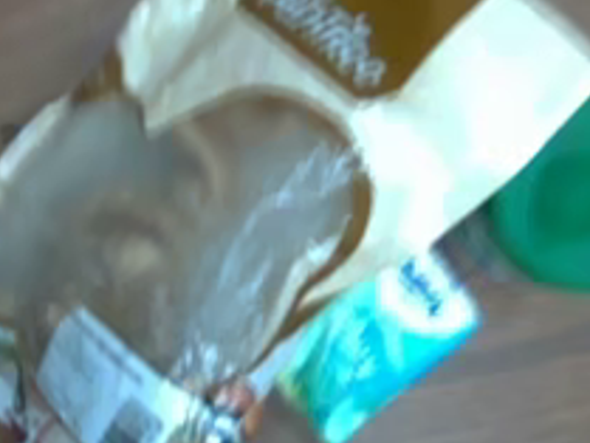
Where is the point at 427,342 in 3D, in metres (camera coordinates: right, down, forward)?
(0.048, 0.043, 0.327)

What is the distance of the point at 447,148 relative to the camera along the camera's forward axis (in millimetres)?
275

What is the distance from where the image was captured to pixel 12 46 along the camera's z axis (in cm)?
34.3

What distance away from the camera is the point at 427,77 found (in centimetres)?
27.8

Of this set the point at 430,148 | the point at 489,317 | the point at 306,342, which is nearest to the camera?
the point at 430,148

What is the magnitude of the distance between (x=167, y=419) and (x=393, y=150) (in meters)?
0.107

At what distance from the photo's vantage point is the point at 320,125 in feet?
0.920

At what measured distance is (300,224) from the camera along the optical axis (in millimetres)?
285

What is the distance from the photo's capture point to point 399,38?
0.282 meters

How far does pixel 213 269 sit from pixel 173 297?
0.050 feet

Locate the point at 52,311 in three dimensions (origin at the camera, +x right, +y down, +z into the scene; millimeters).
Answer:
(-77, 29, 302)

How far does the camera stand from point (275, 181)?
0.284 metres

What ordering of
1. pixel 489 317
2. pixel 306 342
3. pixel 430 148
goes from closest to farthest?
pixel 430 148
pixel 306 342
pixel 489 317

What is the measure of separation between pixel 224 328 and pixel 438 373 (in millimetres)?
106

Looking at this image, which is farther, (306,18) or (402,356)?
(402,356)

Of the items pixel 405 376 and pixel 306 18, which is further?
pixel 405 376

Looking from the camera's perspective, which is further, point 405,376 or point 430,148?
point 405,376

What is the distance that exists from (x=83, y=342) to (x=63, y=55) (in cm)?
11.3

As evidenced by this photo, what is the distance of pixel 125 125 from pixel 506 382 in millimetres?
176

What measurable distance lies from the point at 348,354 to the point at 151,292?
0.075 metres

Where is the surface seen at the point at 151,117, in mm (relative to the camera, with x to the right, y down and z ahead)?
(-47, -35, 305)

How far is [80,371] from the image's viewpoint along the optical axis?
0.968 feet

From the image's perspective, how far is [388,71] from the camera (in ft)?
0.919
